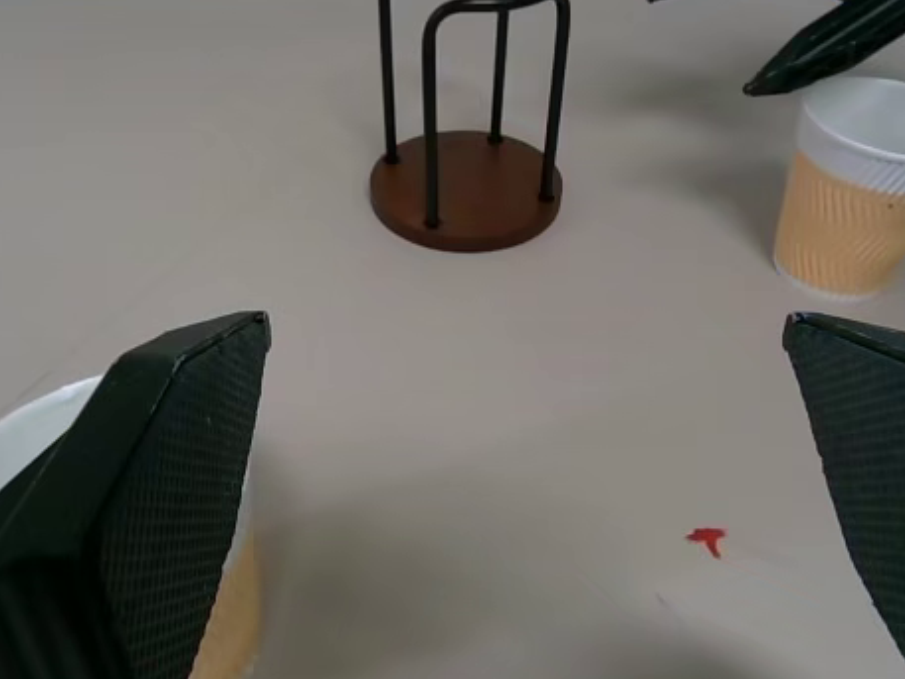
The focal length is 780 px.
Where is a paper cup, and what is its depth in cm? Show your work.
Location: (846, 224)
Opposite edges: (860, 297), (898, 82)
Span in the image = sqrt((898 - 860)**2 + (297 - 82)**2) = 218 px
Real span ~ 9.6 cm
Depth = focal length * real span / span in the image = 780 * 9.6 / 218 = 34.3 cm
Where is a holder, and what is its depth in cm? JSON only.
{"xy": [498, 196], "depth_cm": 40.6}
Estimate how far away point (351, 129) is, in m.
0.468
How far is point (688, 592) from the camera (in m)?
0.254
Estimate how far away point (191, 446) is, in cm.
7.6
